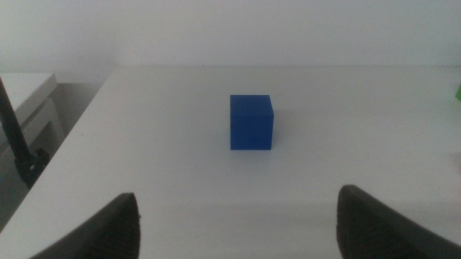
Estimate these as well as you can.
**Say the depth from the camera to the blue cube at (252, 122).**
About 14.6 inches

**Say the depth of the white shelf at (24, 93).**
About 20.5 inches

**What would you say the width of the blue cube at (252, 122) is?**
About 2.0 inches

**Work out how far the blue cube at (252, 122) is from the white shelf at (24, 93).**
About 15.2 inches

